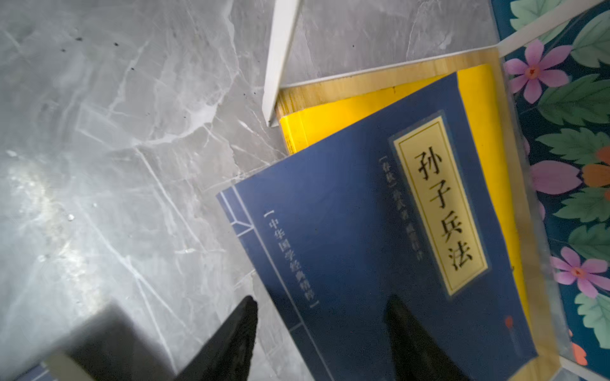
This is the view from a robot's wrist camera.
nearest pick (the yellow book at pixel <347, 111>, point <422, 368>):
point <422, 368>
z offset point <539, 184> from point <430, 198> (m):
0.15
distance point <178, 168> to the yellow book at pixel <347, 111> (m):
0.11
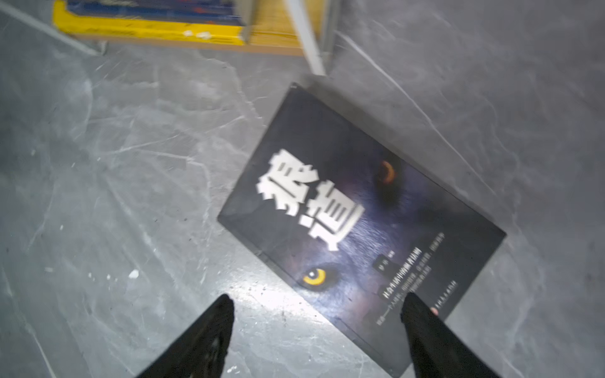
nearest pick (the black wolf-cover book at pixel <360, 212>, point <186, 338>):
point <186, 338>
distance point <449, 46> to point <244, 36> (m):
0.18
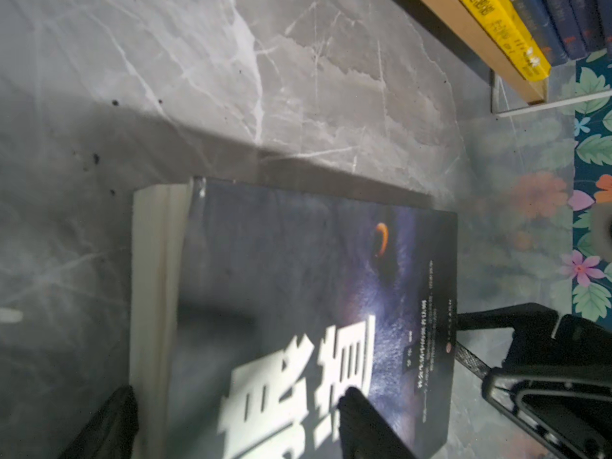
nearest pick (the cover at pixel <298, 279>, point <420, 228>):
cover at pixel <298, 279>
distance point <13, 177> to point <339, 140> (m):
0.13
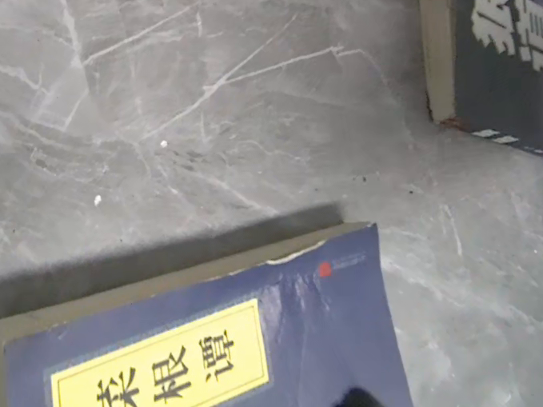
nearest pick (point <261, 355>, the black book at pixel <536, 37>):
point <261, 355>
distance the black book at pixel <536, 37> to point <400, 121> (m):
0.14
